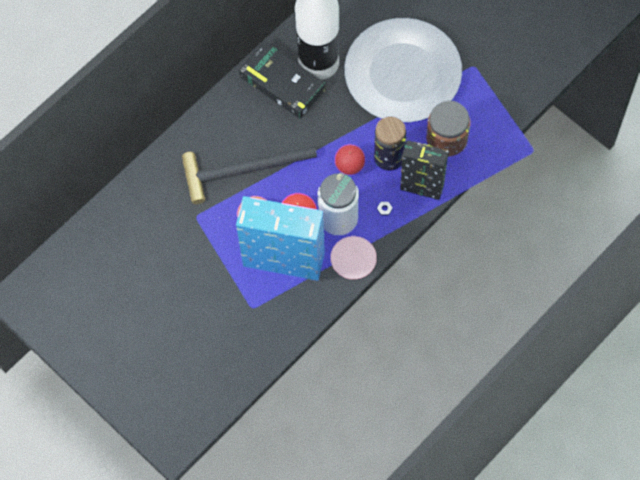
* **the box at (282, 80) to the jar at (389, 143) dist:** 0.3 metres.
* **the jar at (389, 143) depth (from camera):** 3.3 metres.
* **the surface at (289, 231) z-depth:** 3.2 metres.
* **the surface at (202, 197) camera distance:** 3.4 metres.
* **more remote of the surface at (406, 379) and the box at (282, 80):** The surface at (406, 379).
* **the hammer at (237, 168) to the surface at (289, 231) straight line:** 0.3 metres.
